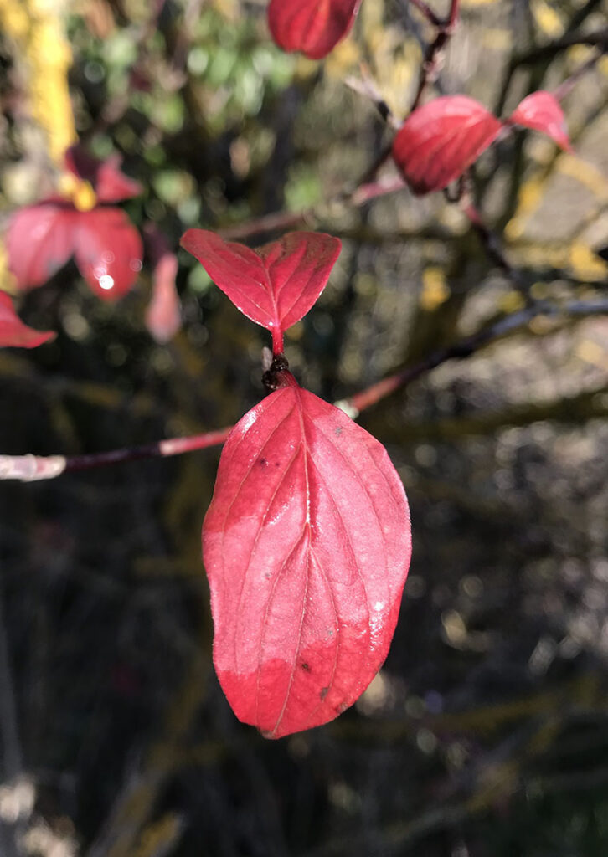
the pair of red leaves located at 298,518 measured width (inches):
1.4
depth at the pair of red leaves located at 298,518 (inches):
5.9
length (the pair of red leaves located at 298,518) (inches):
3.3
